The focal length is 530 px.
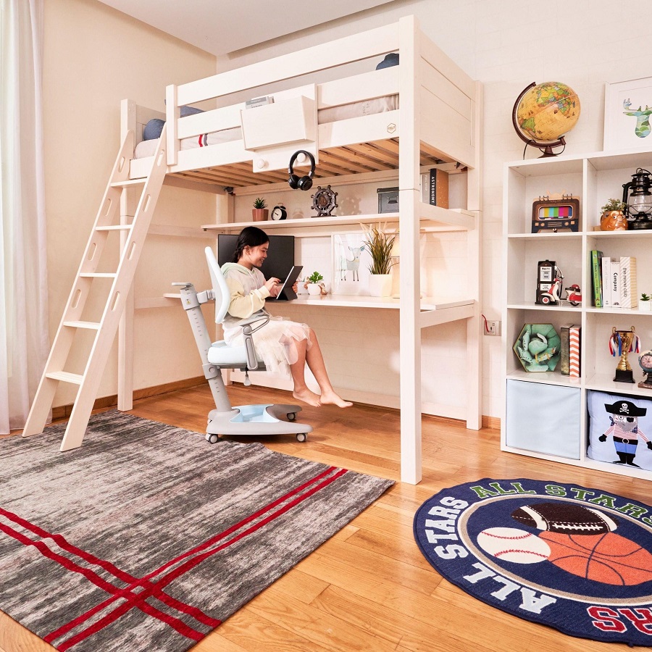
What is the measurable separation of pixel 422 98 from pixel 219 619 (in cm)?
220

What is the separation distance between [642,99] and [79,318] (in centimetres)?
331

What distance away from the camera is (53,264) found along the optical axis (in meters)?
3.34

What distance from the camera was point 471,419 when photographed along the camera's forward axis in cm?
319

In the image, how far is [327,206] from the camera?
363cm

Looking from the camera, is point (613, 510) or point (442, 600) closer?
point (442, 600)

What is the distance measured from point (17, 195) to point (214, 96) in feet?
4.14

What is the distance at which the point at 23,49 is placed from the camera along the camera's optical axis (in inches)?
120

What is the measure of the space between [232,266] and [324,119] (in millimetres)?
917

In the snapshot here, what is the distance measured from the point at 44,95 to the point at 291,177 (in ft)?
5.95

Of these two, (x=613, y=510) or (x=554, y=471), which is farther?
(x=554, y=471)

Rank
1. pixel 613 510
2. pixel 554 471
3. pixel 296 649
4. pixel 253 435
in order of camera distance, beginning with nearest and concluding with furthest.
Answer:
pixel 296 649
pixel 613 510
pixel 554 471
pixel 253 435

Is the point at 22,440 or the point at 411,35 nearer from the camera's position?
the point at 411,35

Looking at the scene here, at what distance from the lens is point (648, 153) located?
244cm

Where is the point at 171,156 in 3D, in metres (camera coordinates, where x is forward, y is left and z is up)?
(3.25, 0.95, 1.04)

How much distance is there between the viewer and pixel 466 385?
3.28 metres

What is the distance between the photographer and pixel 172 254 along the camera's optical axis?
409 centimetres

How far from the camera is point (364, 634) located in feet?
4.57

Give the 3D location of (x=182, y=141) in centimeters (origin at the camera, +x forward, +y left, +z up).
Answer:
(323, 88, 112)

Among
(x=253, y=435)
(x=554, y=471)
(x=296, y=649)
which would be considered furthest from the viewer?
(x=253, y=435)

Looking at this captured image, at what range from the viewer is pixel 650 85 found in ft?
8.47

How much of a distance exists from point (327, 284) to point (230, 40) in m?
1.99

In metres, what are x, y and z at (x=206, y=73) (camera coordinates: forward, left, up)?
(4.34, 0.97, 2.06)
